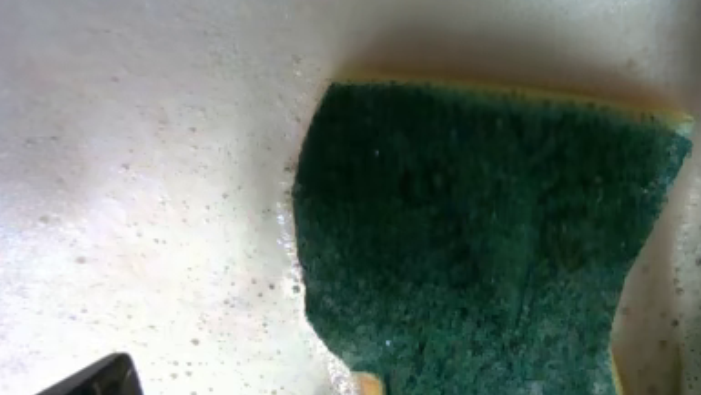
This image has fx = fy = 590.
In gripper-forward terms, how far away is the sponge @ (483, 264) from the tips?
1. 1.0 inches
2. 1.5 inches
1
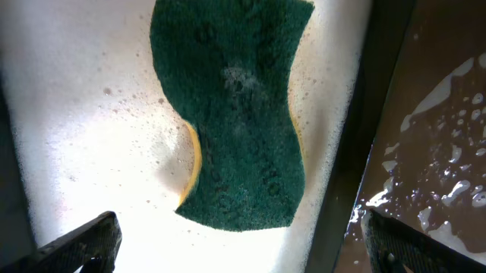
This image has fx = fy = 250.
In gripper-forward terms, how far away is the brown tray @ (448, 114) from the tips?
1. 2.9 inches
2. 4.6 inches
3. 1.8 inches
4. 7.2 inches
1
